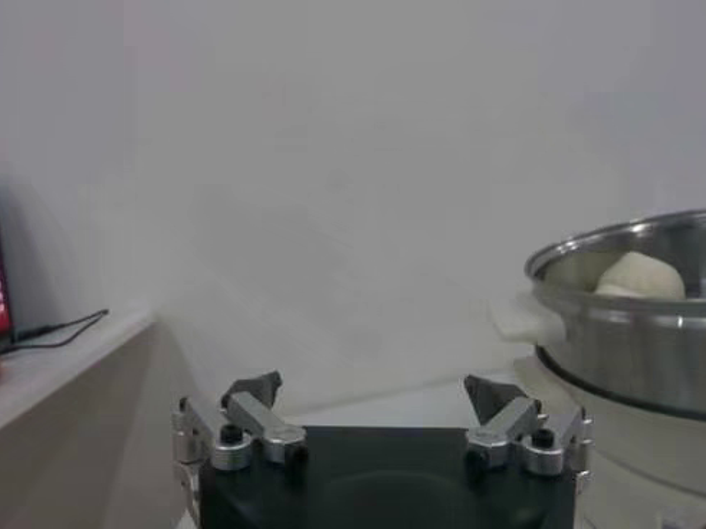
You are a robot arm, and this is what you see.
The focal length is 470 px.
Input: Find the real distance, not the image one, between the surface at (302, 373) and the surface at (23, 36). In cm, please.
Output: 61 cm.
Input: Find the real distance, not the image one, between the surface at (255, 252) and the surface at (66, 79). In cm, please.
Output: 35 cm.
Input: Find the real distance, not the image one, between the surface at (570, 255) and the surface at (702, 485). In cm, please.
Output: 22 cm.
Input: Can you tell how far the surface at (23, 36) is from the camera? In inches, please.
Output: 25 in.
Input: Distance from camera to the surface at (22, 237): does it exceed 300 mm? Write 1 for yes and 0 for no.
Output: 1
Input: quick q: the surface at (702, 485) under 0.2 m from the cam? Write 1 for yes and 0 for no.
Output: 0
